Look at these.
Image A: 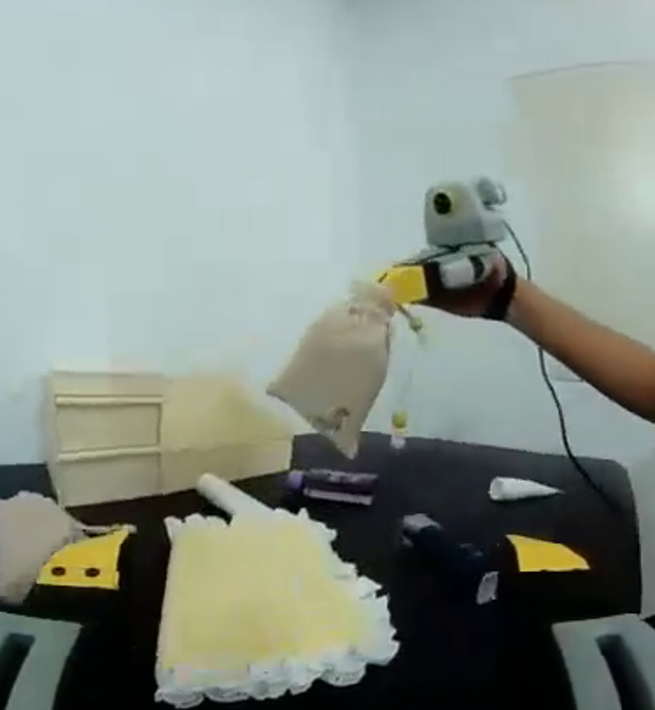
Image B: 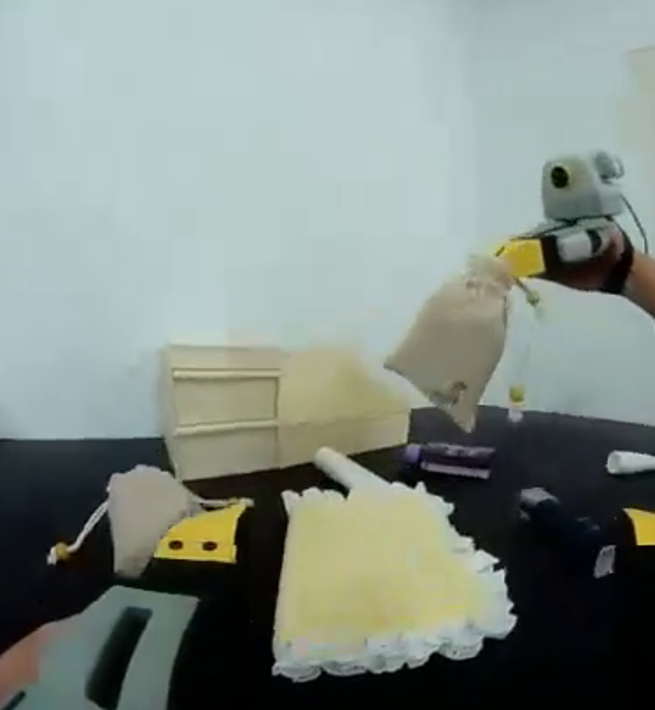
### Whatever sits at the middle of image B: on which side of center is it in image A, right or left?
left

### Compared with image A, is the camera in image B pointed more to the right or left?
left

